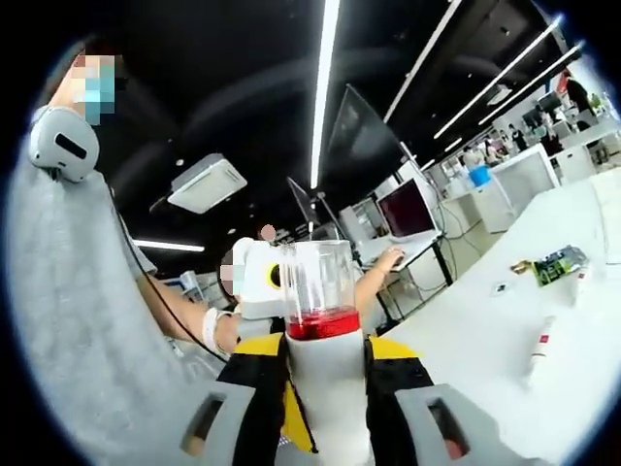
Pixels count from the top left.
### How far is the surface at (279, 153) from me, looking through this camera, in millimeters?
It's roughly 3069 millimeters from the lens.

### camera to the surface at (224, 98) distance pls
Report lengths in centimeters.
I'd say 159.5 centimeters.

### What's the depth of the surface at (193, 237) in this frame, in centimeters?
Depth: 401.1 centimeters.

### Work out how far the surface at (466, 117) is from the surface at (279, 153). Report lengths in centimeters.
About 508.0 centimeters.

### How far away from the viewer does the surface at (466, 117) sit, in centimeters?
Depth: 380.5 centimeters.

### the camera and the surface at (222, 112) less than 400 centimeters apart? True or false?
true

